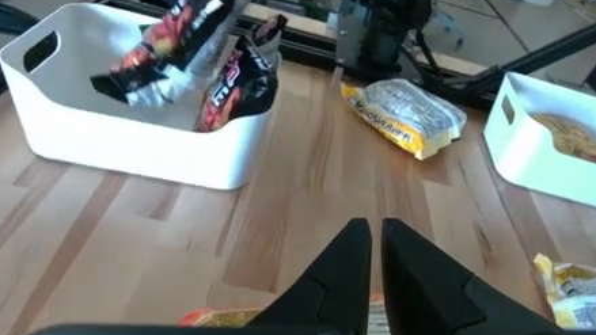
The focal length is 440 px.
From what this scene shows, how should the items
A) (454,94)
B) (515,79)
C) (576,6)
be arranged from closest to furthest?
(515,79) < (454,94) < (576,6)

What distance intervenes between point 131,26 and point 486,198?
1.291ft

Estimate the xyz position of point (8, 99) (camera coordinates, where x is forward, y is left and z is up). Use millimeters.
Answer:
(419, 259, 61)

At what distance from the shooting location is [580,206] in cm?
47.7

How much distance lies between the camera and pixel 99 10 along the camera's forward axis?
16.00 inches

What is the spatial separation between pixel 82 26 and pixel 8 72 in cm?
10.2

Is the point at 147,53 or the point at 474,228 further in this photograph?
the point at 474,228

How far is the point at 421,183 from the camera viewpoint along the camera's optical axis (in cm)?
44.9

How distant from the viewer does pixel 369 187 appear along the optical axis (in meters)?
0.43

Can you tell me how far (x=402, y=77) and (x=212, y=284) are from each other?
0.41 m

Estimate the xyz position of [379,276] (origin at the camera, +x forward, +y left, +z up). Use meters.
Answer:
(0.341, -0.064, -0.085)

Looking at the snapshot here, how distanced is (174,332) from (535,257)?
43.3 centimetres

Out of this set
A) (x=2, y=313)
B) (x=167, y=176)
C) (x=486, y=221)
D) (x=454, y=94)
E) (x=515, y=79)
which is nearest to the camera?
(x=2, y=313)

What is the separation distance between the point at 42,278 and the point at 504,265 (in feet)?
1.16

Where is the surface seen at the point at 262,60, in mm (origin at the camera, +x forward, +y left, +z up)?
(366, 28, 88)

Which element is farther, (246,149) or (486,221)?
(486,221)

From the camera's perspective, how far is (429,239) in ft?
1.27

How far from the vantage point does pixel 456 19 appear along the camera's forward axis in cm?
374.5

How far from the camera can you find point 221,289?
1.002ft

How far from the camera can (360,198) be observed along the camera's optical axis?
16.15 inches

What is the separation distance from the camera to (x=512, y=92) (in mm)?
499

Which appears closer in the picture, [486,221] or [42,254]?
[42,254]

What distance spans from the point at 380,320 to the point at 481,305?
0.22 metres
